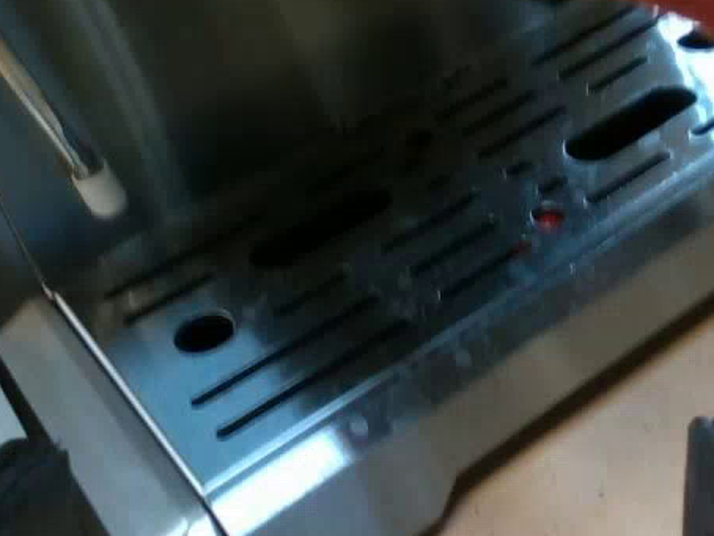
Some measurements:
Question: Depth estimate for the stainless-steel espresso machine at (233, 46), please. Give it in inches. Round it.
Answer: approximately 13 inches

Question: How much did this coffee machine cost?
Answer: I can't tell the machine's price from a photo.

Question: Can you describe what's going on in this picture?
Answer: This is a slightly blurry, tilted close-up of the lower part of a metal coffee machine, with its slotted drip tray filling much of the view. A thin metal wand with a pale tip hangs at the left, and a light tan surface shows at the lower right. Dark objects poke in at the lower corners.

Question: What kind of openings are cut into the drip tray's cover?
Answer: It has rows of narrow parallel slots, along with some wider rounded holes.

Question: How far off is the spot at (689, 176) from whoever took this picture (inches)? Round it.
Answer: approximately 12 inches

